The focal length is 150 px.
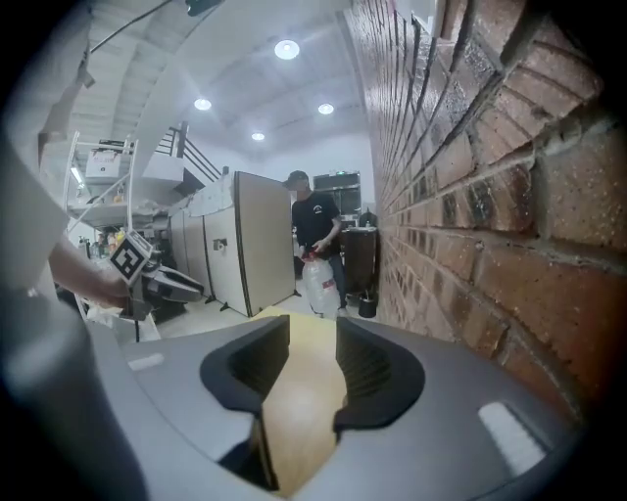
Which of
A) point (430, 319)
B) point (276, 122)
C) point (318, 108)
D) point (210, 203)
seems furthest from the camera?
point (276, 122)

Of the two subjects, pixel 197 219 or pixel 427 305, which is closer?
pixel 427 305

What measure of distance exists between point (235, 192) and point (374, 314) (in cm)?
225.1

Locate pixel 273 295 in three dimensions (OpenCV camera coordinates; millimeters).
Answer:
(-573, 757, 2052)

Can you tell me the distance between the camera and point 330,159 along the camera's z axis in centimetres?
499.5

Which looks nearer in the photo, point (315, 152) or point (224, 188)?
point (224, 188)

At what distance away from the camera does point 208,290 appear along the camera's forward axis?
7.108 ft

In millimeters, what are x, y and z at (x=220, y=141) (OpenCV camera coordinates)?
(-3147, -3487, 3967)

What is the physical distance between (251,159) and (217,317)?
18.653ft

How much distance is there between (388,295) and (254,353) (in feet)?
3.060

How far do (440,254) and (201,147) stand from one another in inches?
224.70

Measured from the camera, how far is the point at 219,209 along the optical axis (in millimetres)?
1685

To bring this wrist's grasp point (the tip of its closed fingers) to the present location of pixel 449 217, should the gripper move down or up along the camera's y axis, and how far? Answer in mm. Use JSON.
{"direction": "up", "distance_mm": 90}

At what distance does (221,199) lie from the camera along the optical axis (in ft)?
5.396

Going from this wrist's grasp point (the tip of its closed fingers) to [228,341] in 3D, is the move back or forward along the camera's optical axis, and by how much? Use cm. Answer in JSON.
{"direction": "back", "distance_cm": 4.3}

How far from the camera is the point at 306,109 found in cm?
427.3

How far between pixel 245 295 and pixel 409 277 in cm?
181.1

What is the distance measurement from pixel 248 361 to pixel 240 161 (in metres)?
6.214

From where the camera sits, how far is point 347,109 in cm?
435.9

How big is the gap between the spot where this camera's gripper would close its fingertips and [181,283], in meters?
0.327

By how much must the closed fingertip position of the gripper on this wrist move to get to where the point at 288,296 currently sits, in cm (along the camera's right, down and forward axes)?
(-39.5, 82.7, 220.9)

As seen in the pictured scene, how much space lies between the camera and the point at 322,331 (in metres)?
0.541

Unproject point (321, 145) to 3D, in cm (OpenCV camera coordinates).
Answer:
(33.1, -371.5, 499.3)

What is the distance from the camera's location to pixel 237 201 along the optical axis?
1.553m

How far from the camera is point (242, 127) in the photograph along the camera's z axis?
452.1cm

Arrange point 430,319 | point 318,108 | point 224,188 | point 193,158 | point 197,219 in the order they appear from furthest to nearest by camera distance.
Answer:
point 318,108, point 193,158, point 197,219, point 224,188, point 430,319
